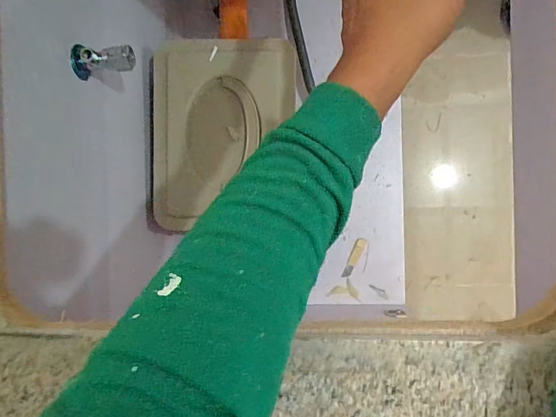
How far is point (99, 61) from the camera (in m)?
0.55
